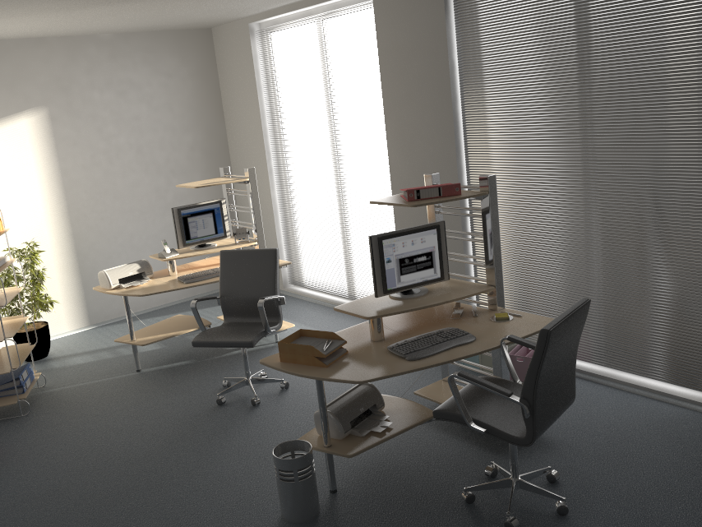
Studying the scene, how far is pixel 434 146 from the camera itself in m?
5.80

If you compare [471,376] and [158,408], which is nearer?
[471,376]

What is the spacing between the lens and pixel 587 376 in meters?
5.15

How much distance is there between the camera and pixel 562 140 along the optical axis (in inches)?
195

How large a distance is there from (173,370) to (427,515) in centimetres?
309

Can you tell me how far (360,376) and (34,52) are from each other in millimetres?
5235

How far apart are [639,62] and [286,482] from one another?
3173mm

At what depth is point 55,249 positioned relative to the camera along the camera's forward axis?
7338mm

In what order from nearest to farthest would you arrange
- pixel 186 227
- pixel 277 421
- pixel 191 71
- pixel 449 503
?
pixel 449 503
pixel 277 421
pixel 186 227
pixel 191 71

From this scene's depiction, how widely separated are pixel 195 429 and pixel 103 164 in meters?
3.65

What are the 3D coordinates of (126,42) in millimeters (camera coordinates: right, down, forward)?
(-2359, -2321, 7523)

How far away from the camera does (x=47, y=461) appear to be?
4.78m

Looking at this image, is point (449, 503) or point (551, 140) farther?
point (551, 140)

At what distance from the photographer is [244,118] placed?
315 inches

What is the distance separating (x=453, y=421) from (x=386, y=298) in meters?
1.03

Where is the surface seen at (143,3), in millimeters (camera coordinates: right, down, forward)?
(-1629, -2039, 5623)

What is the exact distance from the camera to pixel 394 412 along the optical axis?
4319 millimetres

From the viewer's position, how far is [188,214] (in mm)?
6461

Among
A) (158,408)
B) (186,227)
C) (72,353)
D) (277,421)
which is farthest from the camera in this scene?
(72,353)

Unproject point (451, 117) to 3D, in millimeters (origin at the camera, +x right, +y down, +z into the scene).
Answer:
(771, -1115, 5588)

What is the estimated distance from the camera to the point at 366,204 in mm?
6781

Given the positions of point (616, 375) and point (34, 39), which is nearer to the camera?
point (616, 375)

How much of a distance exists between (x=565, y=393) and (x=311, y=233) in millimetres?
4321
